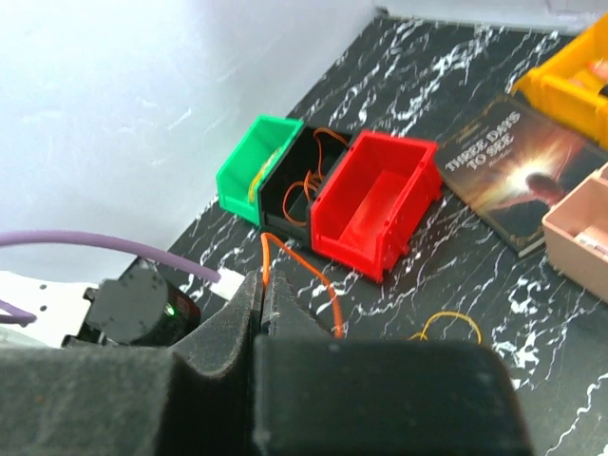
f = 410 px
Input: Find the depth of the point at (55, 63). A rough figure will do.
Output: 0.62 m.
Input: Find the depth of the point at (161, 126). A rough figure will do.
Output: 0.76 m.
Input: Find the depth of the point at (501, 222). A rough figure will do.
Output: 0.50 m.
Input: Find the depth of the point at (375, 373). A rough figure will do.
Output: 0.03 m.
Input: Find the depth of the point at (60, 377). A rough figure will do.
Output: 0.03 m.
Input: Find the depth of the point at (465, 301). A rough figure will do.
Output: 0.48 m.
